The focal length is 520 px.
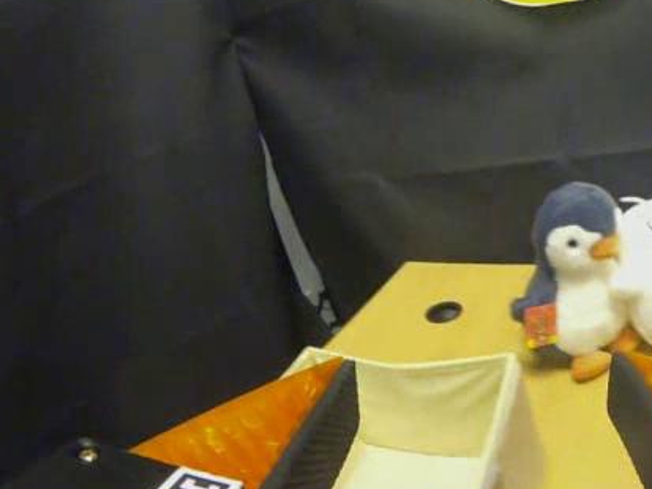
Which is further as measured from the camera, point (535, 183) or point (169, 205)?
point (169, 205)

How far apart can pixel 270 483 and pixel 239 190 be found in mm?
987

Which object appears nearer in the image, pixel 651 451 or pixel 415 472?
pixel 651 451

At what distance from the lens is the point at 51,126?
0.762m

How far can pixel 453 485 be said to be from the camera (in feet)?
1.438

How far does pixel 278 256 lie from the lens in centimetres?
113.8

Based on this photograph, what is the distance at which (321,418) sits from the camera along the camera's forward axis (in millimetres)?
123

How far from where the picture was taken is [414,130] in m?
0.903

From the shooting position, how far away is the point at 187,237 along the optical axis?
98.1 centimetres

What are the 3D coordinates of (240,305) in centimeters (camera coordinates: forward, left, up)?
(107.4, 18.2, -14.7)

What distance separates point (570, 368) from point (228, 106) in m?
0.835

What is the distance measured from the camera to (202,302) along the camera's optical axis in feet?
3.323

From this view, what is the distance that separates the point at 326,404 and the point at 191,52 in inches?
38.04

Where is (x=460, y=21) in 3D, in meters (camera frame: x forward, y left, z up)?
(0.762, -0.208, 0.424)

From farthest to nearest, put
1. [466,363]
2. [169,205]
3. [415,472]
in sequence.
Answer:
1. [169,205]
2. [415,472]
3. [466,363]

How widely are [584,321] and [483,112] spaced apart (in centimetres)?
48.6

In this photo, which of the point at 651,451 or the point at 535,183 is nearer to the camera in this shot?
the point at 651,451

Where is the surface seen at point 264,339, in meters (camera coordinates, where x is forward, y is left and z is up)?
(1.119, 0.142, -0.239)

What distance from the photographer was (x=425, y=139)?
0.899 meters

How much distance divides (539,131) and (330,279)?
2.055ft

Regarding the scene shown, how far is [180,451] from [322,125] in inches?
37.58

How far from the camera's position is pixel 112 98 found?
83.5 centimetres

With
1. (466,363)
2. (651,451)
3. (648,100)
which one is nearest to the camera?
(651,451)
